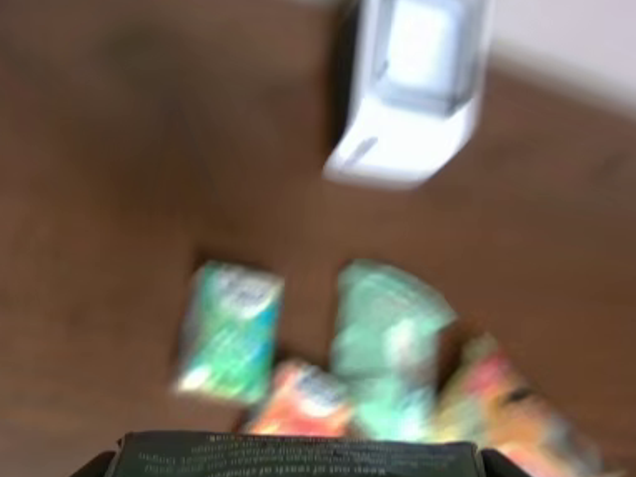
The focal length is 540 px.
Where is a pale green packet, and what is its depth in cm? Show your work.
Pixel: (230, 322)
Edge pixels: (221, 397), (239, 267)
Span in the image = sqrt((239 - 221)^2 + (397 - 267)^2) = 131 px
Physical span ≈ 7.8 cm
Depth = focal length * physical span / span in the image = 540 * 7.8 / 131 = 32.2 cm
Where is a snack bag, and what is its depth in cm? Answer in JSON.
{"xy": [308, 407], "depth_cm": 32.7}
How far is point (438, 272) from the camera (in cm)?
42.2
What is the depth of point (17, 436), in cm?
29.5
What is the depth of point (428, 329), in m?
0.37
